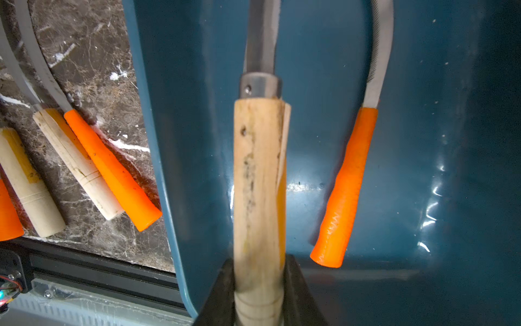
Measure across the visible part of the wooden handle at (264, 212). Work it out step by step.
Physical size ≈ 2.1 cm
Opposite edges: (234, 211), (285, 213)
Size in pixels = √((285 − 234)² + (213 − 211)²) = 51 px
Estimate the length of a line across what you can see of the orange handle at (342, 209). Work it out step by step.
Physical size ≈ 14.3 cm
Opposite edges: (324, 265), (376, 108)
Size in pixels = √((376 − 324)² + (265 − 108)²) = 165 px
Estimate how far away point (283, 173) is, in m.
0.07
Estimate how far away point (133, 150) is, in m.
0.21
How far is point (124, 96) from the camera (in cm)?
19.5
